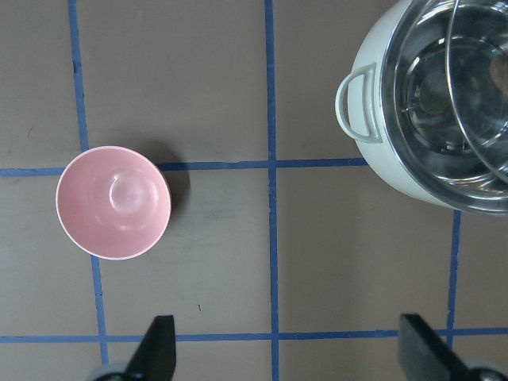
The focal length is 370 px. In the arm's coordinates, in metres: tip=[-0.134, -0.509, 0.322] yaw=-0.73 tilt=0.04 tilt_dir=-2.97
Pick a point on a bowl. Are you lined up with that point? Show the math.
Bowl: pixel (113, 198)
Where the gripper would land: (271, 202)
Offset right in the image ≈ -0.203 m
Offset up in the image ≈ 0.008 m
Image right, in the arm's axes = (cos(yaw), sin(yaw)) = (cos(-0.73), sin(-0.73)) = (0.745, -0.667)
Image up, in the arm's axes = (-sin(yaw), cos(yaw)) = (0.667, 0.745)
Move = offset right × image right + offset up × image up = -0.203 × (0.745, -0.667) + 0.008 × (0.667, 0.745) = (-0.146, 0.141) m
Goal = tip + move = (-0.134, -0.509) + (-0.146, 0.141) = (-0.280, -0.368) m
Distance to move = √((-0.146)² + 0.141²) = 0.203 m
Lined up (within 0.02 m)? 0.203 ≥ 0.02, so no
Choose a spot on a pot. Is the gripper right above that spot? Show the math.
Pot: pixel (411, 86)
Where the gripper would land: (271, 202)
Offset right in the image ≈ 0.156 m
Offset up in the image ≈ 0.137 m
Image right, in the arm's axes = (cos(yaw), sin(yaw)) = (cos(-0.73), sin(-0.73)) = (0.745, -0.667)
Image up, in the arm's axes = (-sin(yaw), cos(yaw)) = (0.667, 0.745)
Move = offset right × image right + offset up × image up = 0.156 × (0.745, -0.667) + 0.137 × (0.667, 0.745) = (0.208, -0.002) m
Goal = tip + move = (-0.134, -0.509) + (0.208, -0.002) = (0.074, -0.511) m
Distance to move = √(0.208² + (-0.002)²) = 0.208 m
Lined up (within 0.02 m)? 0.208 ≥ 0.02, so no
